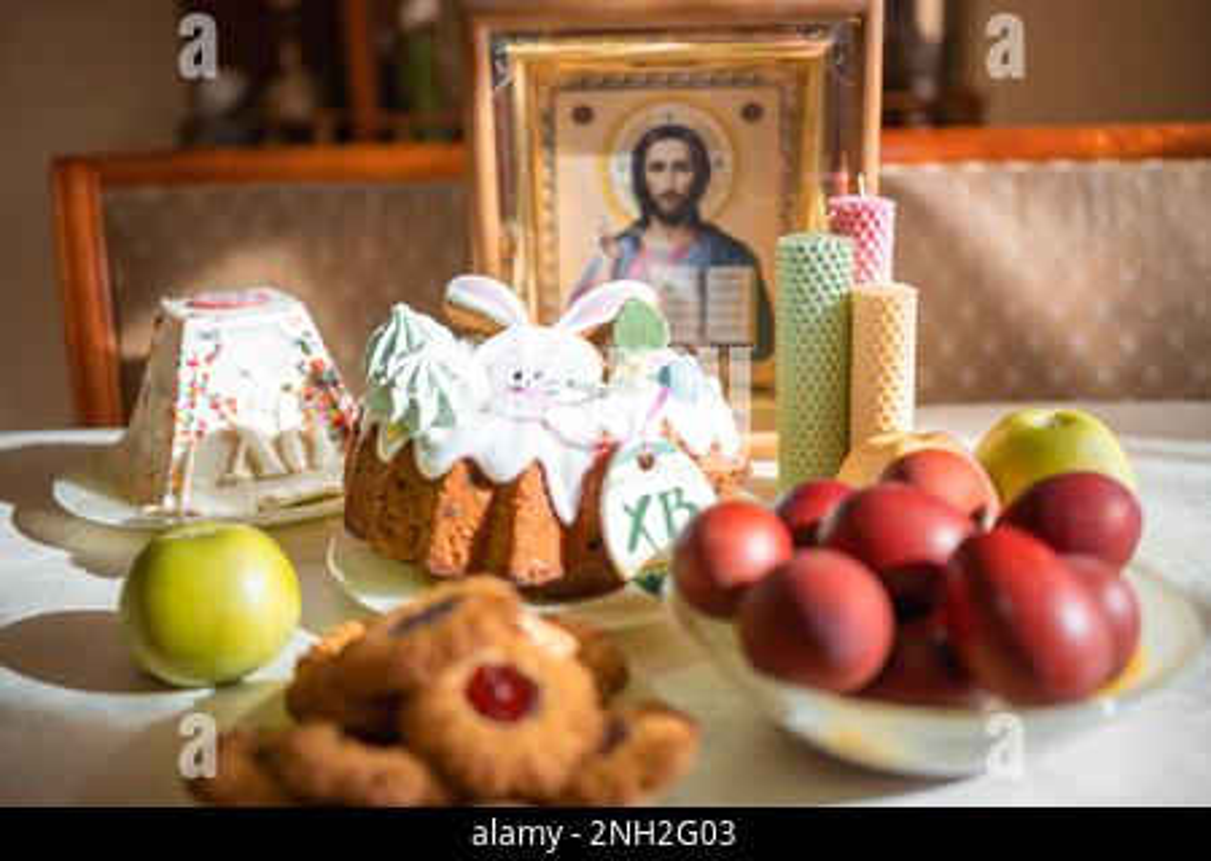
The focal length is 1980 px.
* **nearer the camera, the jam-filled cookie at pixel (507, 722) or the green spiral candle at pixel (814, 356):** jam-filled cookie
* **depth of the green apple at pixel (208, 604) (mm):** 852
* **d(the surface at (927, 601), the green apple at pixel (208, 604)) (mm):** 306
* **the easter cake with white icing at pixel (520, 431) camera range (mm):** 924
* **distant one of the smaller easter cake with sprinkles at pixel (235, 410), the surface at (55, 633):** smaller easter cake with sprinkles at pixel (235, 410)
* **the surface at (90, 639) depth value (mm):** 926
